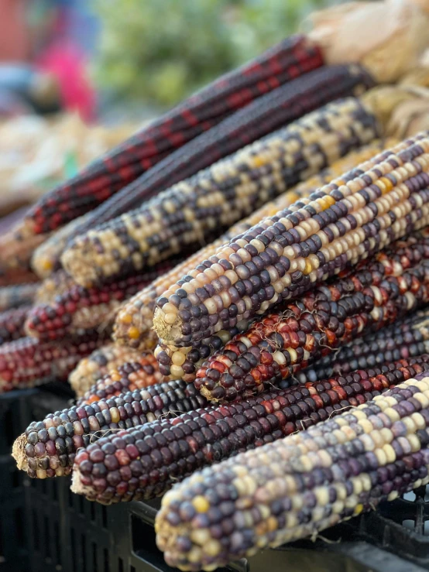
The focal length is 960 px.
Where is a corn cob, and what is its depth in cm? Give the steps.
Position in the image: (224, 184)
Edge pixels: (70, 272), (361, 105)
Size in pixels = √((361 - 70)² + (272 - 105)²) = 336 px
Real size ≈ 17.0 cm
Depth = focal length × real size / size in pixels = 960 × 17.0 / 336 = 48.6 cm
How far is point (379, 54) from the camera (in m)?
0.55
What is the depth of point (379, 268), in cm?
40.9
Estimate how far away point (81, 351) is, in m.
0.49
